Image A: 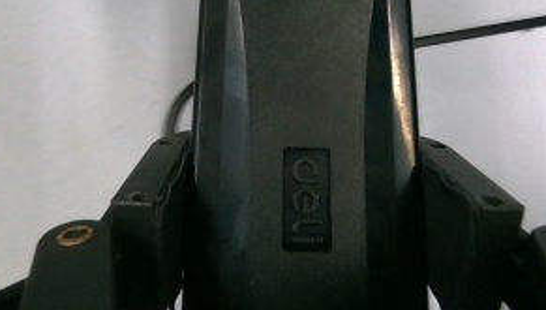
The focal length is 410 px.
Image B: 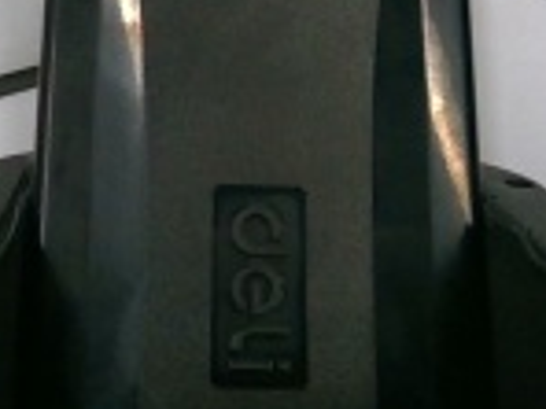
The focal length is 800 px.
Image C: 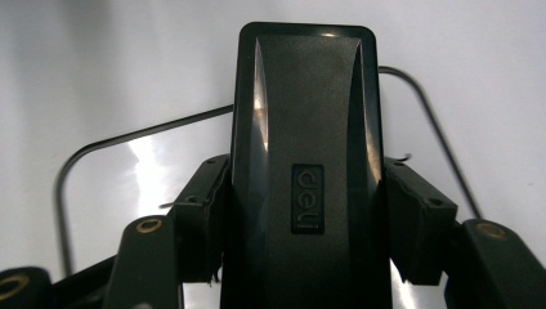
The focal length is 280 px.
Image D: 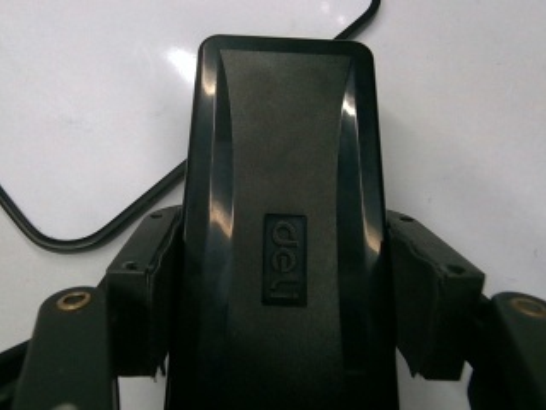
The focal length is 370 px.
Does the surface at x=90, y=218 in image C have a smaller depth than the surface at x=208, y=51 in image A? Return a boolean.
False
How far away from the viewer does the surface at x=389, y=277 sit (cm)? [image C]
7.2 cm.
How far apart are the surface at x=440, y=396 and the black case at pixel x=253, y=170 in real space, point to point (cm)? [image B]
2.8 cm.
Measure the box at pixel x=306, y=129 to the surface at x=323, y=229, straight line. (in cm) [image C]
2.8 cm.
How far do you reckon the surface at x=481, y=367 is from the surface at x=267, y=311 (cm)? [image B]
2.1 cm.
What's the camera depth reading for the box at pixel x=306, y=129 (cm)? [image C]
8.1 cm.
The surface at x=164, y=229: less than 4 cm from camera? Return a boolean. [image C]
False
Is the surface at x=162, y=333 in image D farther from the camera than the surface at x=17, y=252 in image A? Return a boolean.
False
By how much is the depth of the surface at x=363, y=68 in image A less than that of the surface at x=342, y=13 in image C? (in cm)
6.1 cm.
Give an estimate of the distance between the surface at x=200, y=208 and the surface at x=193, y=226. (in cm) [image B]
0.2 cm.
